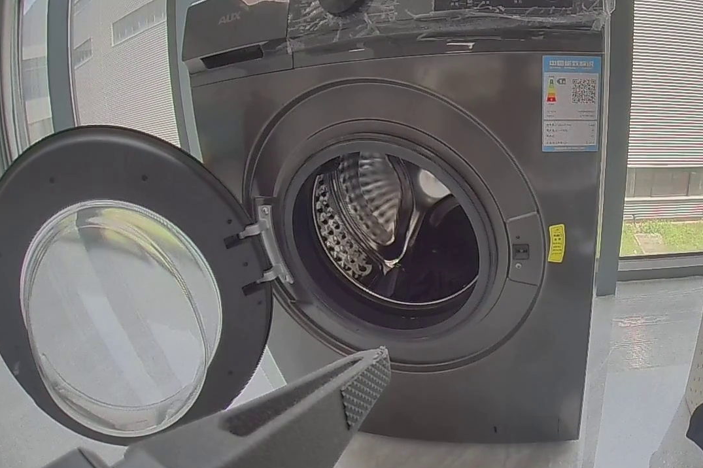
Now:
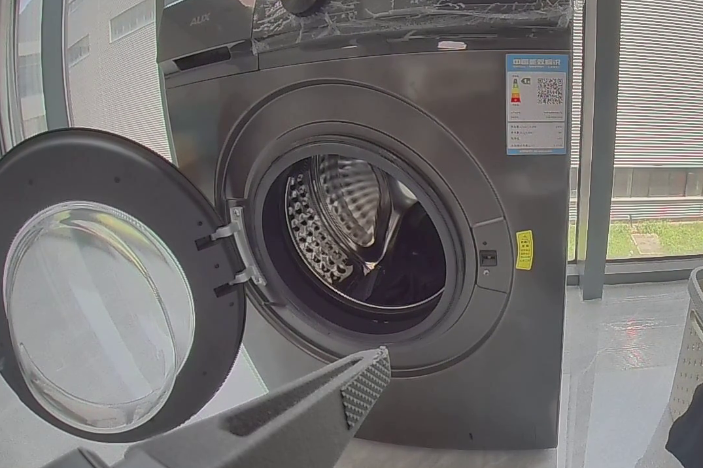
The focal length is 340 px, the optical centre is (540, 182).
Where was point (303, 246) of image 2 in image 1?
[326, 245]
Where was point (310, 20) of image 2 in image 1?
[348, 20]
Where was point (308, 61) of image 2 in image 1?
[345, 60]
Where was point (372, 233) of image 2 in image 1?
[392, 231]
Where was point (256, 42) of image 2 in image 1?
[290, 40]
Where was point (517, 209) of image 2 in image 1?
[550, 204]
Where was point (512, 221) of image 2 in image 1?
[545, 216]
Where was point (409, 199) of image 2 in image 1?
[432, 198]
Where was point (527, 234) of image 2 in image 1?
[559, 228]
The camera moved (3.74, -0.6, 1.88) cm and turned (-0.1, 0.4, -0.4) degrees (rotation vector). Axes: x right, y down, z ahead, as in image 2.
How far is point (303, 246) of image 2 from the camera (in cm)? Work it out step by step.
Match in image 1: (326, 245)
Lens distortion: too large to triangulate
Depth by eye ~ 51.3 cm
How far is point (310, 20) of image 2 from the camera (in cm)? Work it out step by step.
Match in image 1: (348, 20)
Lens distortion: too large to triangulate
Depth by eye ~ 31.2 cm
